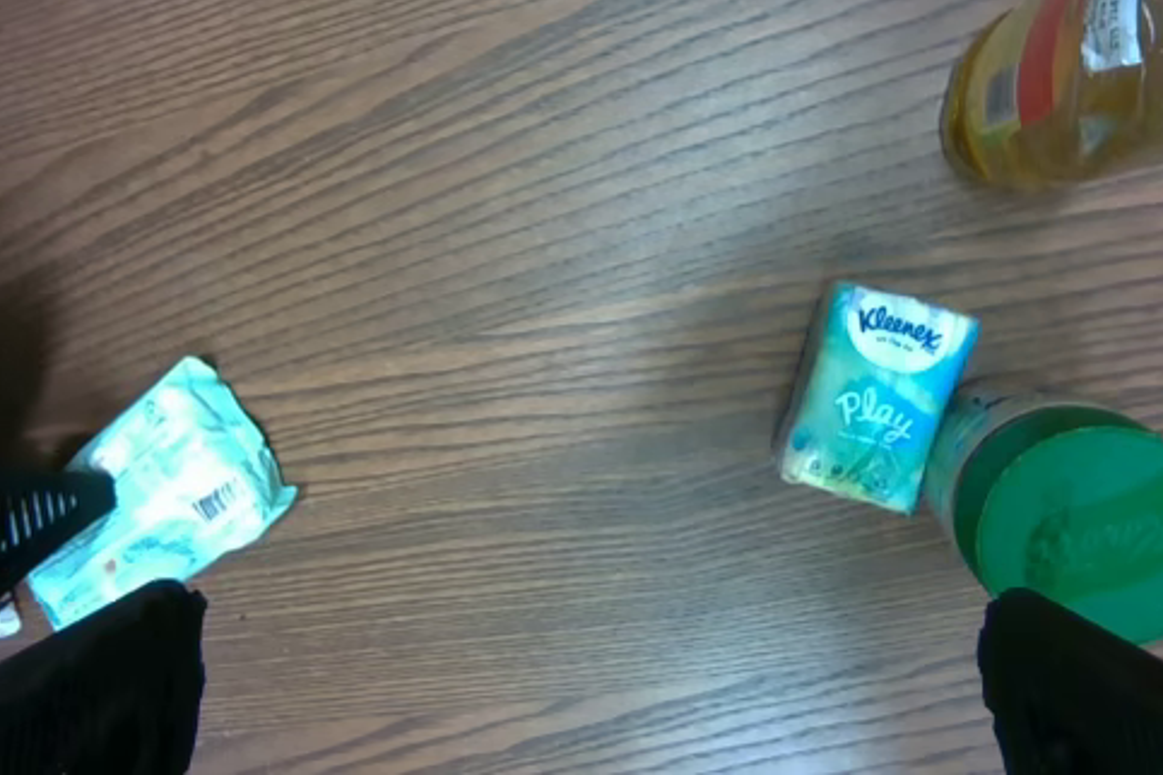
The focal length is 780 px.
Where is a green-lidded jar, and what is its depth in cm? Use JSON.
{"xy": [1079, 509], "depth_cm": 21.4}
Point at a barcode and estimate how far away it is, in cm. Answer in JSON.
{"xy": [1005, 80], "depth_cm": 22.0}
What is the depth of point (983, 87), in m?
0.240
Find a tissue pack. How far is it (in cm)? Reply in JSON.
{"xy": [887, 350], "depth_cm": 26.6}
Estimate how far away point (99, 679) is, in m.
0.076
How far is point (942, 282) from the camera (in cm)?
28.9
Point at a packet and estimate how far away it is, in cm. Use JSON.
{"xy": [186, 453], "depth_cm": 33.5}
